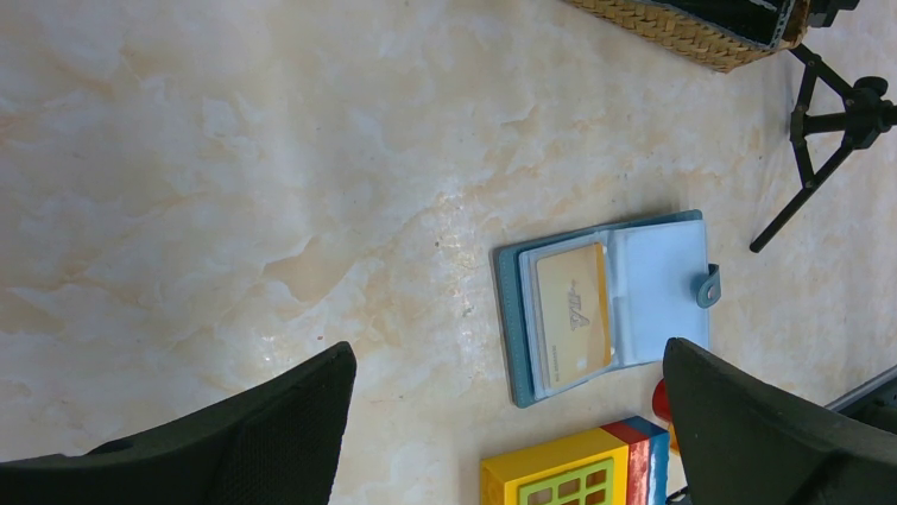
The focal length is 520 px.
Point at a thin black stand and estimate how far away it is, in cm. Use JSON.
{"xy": [872, 115], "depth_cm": 36.6}
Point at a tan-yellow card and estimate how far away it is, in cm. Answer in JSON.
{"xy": [572, 270], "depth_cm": 32.4}
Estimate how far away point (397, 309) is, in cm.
28.3
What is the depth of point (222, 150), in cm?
23.0
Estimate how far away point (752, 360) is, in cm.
45.4
